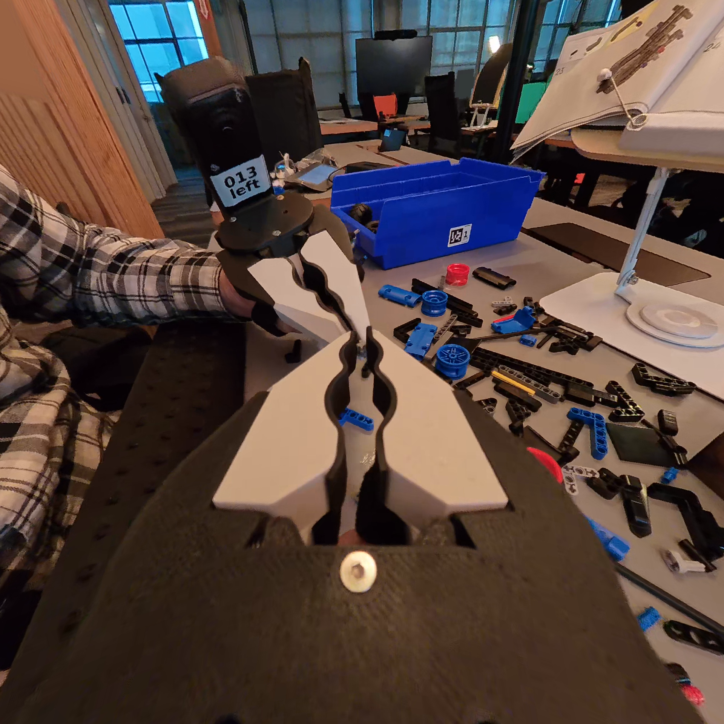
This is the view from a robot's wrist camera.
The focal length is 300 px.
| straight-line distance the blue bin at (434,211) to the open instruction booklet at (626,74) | 216 mm |
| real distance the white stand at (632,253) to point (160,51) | 7469 mm |
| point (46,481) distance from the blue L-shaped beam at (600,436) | 369 mm |
